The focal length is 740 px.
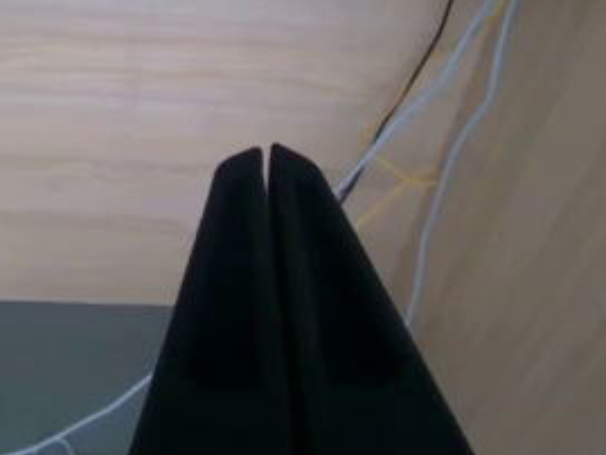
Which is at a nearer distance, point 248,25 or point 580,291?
point 580,291

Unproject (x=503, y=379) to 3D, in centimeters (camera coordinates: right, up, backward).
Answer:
(19.9, -15.7, -80.6)

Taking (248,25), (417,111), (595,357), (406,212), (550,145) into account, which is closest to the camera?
(595,357)

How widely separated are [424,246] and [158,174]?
366mm

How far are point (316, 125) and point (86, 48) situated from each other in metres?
0.29

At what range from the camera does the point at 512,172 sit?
2.629ft

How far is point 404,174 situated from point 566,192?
321mm

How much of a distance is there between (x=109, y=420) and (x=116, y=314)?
0.16 meters

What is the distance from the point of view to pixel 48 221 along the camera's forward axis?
3.343 feet

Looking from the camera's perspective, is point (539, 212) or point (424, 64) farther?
point (424, 64)

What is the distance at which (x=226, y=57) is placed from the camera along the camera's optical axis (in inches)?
33.53

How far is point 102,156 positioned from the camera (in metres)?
0.94

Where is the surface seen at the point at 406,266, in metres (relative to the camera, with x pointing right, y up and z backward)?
(0.138, -0.058, -1.091)

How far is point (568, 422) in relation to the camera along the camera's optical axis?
69.2 cm

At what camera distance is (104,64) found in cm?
84.0

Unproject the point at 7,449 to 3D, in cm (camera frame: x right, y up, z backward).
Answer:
(-41.0, -30.8, -99.3)

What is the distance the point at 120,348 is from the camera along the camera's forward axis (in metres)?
1.10

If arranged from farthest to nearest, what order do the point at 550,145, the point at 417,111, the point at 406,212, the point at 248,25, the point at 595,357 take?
1. the point at 406,212
2. the point at 417,111
3. the point at 248,25
4. the point at 550,145
5. the point at 595,357

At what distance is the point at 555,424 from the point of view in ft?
2.33

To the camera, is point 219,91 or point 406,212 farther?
point 406,212

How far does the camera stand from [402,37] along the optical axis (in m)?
0.85

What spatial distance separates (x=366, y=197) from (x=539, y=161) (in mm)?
315

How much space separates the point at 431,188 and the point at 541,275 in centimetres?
29.2
